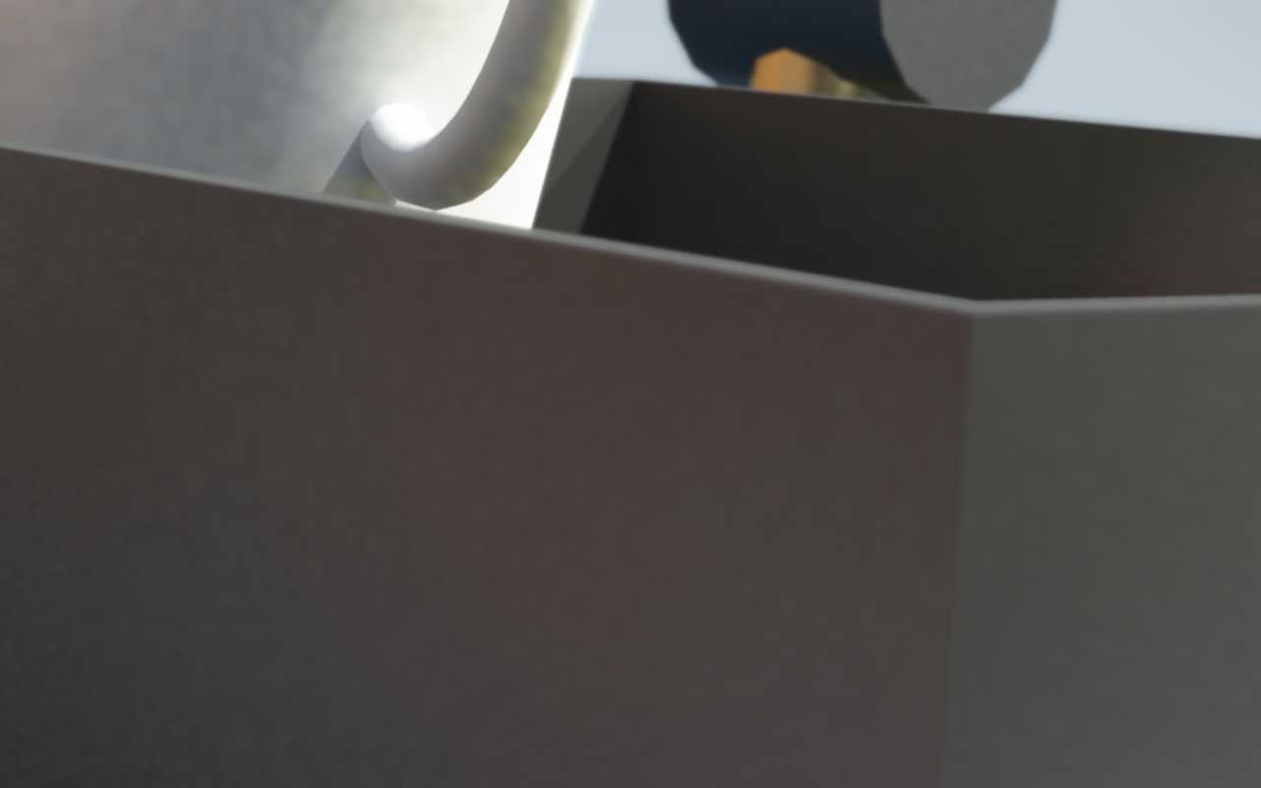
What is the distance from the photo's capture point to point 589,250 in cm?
23.3

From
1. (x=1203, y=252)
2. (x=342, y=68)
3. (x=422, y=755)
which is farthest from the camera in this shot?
(x=1203, y=252)

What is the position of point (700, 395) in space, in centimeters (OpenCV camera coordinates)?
(0.5, 0.0, 22.3)

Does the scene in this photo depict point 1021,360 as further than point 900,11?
No

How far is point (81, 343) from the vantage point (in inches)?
11.83

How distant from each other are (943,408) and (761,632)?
0.083ft

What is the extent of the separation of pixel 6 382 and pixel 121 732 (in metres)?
0.04

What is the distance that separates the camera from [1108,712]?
213 millimetres

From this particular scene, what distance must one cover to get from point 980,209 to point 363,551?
1.055 ft

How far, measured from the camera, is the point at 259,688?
0.903ft

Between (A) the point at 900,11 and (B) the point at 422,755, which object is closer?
(B) the point at 422,755

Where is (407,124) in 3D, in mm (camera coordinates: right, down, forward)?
(-29, -36, 408)

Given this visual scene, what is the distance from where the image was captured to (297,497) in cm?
26.9

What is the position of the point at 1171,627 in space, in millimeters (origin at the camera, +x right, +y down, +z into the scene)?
(38, 16, 215)

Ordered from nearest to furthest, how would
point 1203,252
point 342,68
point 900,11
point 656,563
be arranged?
point 656,563, point 342,68, point 1203,252, point 900,11

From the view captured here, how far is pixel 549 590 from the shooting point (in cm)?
23.9

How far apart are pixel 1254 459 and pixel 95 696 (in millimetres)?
129

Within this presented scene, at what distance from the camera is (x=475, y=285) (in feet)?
0.81

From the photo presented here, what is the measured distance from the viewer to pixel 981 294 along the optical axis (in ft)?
1.86

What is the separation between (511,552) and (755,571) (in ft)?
0.10

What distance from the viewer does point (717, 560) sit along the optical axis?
0.22m

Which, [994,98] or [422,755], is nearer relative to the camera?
[422,755]

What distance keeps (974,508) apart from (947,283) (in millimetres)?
375
